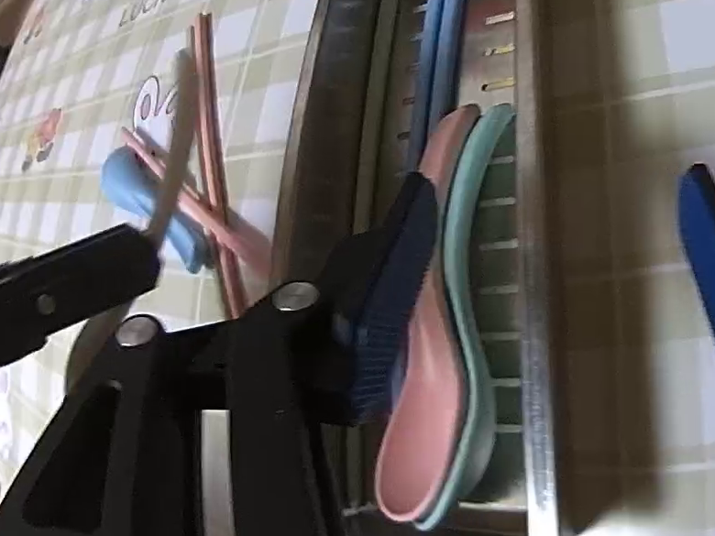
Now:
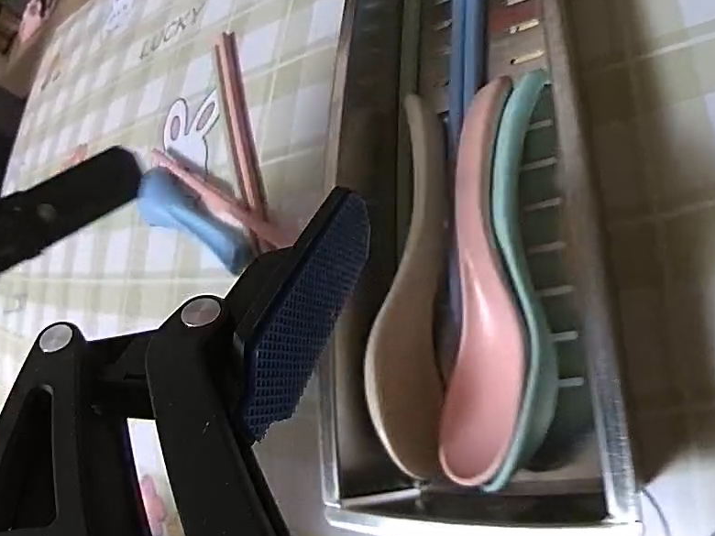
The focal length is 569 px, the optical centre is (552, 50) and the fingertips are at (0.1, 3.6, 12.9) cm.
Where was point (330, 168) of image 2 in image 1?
[288, 174]
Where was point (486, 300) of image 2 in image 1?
[427, 334]
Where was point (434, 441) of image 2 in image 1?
[372, 472]
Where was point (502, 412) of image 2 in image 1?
[437, 451]
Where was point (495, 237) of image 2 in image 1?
[442, 271]
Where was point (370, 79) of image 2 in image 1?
[338, 85]
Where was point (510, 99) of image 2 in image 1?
[475, 127]
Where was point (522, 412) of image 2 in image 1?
[457, 453]
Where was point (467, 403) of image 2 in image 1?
[404, 438]
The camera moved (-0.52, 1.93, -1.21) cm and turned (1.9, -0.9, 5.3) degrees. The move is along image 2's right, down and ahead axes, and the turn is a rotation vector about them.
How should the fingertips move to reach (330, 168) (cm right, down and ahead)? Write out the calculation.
Match in image 1: (288, 174)
Lens distortion: too large to triangulate
Depth ≈ 18.8 cm
Right of the camera ≈ -7.9 cm
Down from the camera ≈ 4.2 cm
Offset = (right, down, depth) − fingertips = (-7.9, 4.2, 18.8) − (0.1, 3.6, 12.9) = (-8.0, 0.6, 5.9) cm
Would the fingertips close on that exact spot? no
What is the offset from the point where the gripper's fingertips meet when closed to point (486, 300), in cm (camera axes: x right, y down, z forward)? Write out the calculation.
Match in image 1: (427, 334)
Lens distortion: too large to triangulate
Depth ≈ 16.4 cm
Right of the camera ≈ -2.0 cm
Down from the camera ≈ 7.8 cm
Offset = (right, down, depth) − fingertips = (-2.0, 7.8, 16.4) − (0.1, 3.6, 12.9) = (-2.1, 4.2, 3.5) cm
Would the fingertips close on that exact spot? no
